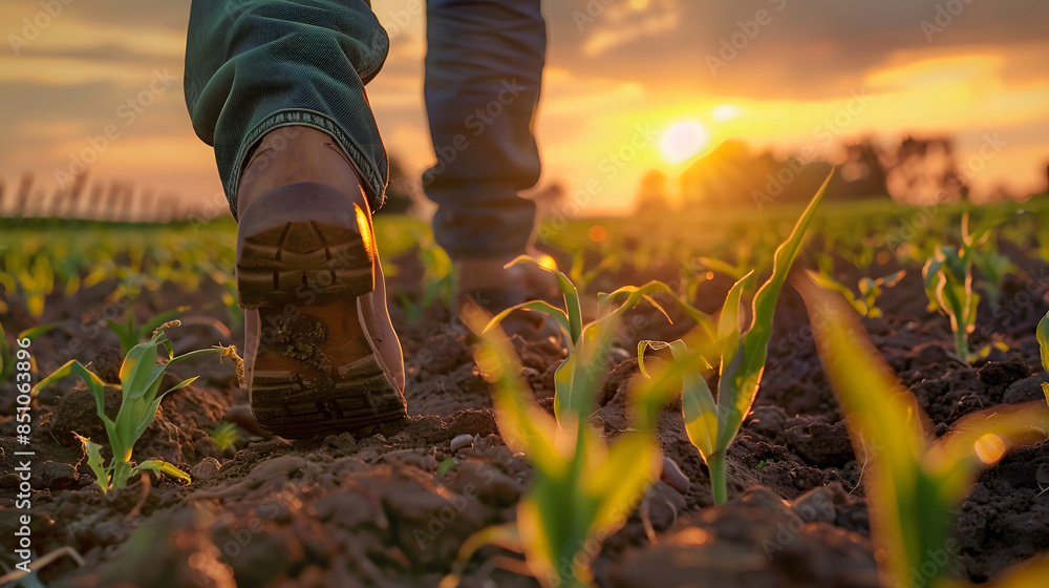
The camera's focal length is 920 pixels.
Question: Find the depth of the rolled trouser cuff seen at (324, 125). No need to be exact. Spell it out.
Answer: sixty-five centimetres

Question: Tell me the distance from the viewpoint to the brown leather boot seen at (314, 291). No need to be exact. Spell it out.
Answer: fifty-nine centimetres

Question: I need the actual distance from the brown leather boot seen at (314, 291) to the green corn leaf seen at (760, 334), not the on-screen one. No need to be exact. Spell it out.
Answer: twenty-eight centimetres

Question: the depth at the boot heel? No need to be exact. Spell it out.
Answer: fifty-seven centimetres

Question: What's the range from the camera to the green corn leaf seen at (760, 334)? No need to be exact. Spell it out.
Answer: forty-nine centimetres

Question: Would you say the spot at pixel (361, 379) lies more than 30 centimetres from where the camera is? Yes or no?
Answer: yes

